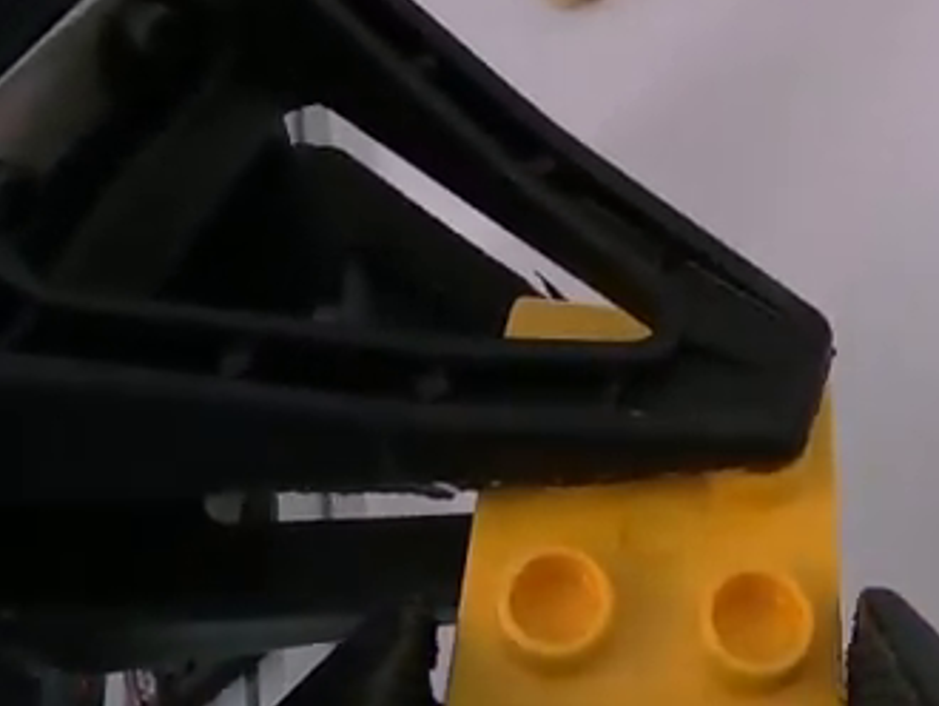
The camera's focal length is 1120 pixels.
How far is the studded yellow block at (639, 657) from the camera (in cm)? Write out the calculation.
Real size ≈ 2.9 cm
Edge pixels: (453, 657), (840, 657)
Size in pixels = 840 - 453 = 387 px
Depth = focal length × real size / size in pixels = 1120 × 2.9 / 387 = 8.4 cm
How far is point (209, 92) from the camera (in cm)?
10.3
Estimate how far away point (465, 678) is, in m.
0.083
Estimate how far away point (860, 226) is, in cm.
32.4
